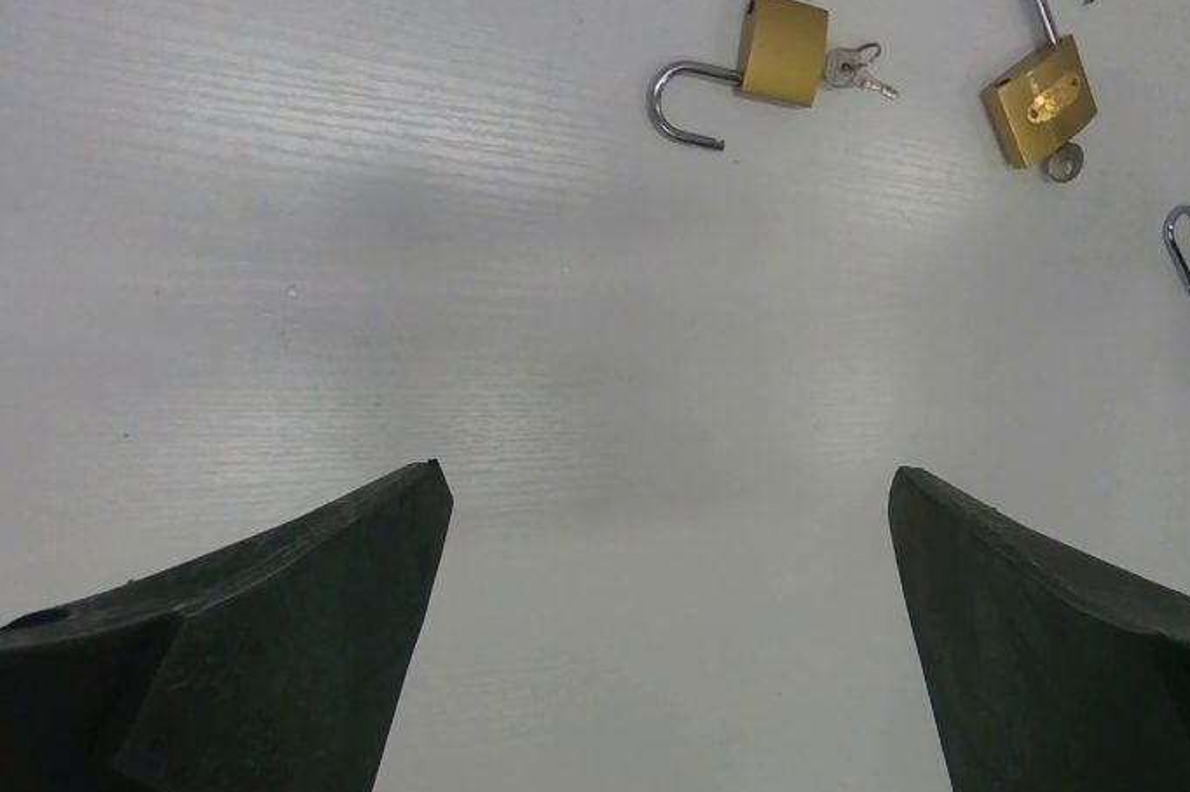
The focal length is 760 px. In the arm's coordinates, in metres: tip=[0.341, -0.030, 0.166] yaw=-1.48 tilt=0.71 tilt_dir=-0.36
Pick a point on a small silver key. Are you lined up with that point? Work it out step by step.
Small silver key: pixel (845, 61)
Going straight down, the gripper lands at: (540, 336)
Gap right in the image ≈ 0.125 m
Gap up in the image ≈ 0.105 m
Image right, in the arm's axes = (cos(yaw), sin(yaw)) = (cos(-1.48), sin(-1.48)) = (0.091, -0.996)
Image up, in the arm's axes = (-sin(yaw), cos(yaw)) = (0.996, 0.091)
Move = gap right * image right + gap up * image up = 0.125 * (0.091, -0.996) + 0.105 * (0.996, 0.091) = (0.116, -0.115) m
Target = tip + move = (0.341, -0.030) + (0.116, -0.115) = (0.457, -0.145) m
Length of the move = sqrt(0.116^2 + (-0.115)^2) = 0.163 m
Lined up (within 0.02 m)? 0.163 >= 0.02, so no
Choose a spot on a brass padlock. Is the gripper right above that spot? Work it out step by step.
Brass padlock: pixel (1040, 98)
Going straight down, the gripper lands at: (540, 336)
Gap right in the image ≈ 0.221 m
Gap up in the image ≈ 0.095 m
Image right, in the arm's axes = (cos(yaw), sin(yaw)) = (cos(-1.48), sin(-1.48)) = (0.091, -0.996)
Image up, in the arm's axes = (-sin(yaw), cos(yaw)) = (0.996, 0.091)
Move = gap right * image right + gap up * image up = 0.221 * (0.091, -0.996) + 0.095 * (0.996, 0.091) = (0.115, -0.211) m
Target = tip + move = (0.341, -0.030) + (0.115, -0.211) = (0.456, -0.241) m
Length of the move = sqrt(0.115^2 + (-0.211)^2) = 0.240 m
Lined up (within 0.02 m)? 0.240 >= 0.02, so no
